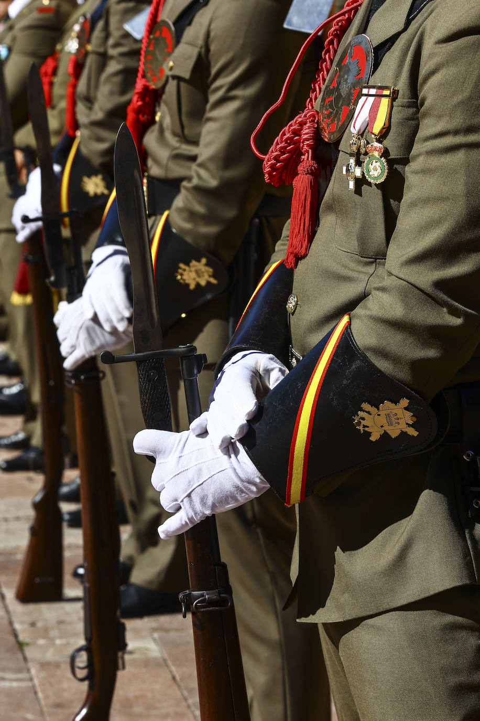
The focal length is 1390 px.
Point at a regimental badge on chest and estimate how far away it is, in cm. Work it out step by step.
Position in the image: (345, 88)
Edges: (325, 139), (366, 35)
Span in pixels = √((366 − 325)² + (139 − 35)²) = 112 px
Actual span ≈ 11.9 cm
Distance from the camera = focal length × actual span ÷ span in pixels = 1390 × 11.9 ÷ 112 = 147.7 cm
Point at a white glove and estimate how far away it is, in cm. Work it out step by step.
Position in the image: (196, 476)
Edges: (134, 451), (261, 494)
Span in pixels = √((261 − 134)² + (494 − 451)²) = 134 px
Actual span ≈ 14.1 cm
Distance from the camera = focal length × actual span ÷ span in pixels = 1390 × 14.1 ÷ 134 = 146.3 cm
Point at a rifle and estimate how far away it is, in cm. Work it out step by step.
Position in the image: (89, 452)
Edges: (34, 69), (104, 719)
Span in pixels = √((104 − 34)² + (719 − 69)²) = 654 px
Actual span ≈ 103.8 cm
Distance from the camera = focal length × actual span ÷ span in pixels = 1390 × 103.8 ÷ 654 = 220.6 cm
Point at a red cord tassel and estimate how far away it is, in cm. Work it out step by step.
Position in the image: (302, 212)
Edges: (293, 267), (311, 160)
Span in pixels = √((311 − 293)² + (267 − 160)²) = 109 px
Actual span ≈ 12.1 cm
Distance from the camera = focal length × actual span ÷ span in pixels = 1390 × 12.1 ÷ 109 = 154.3 cm
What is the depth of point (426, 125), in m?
1.344
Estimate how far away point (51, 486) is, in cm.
287.1
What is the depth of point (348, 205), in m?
1.466
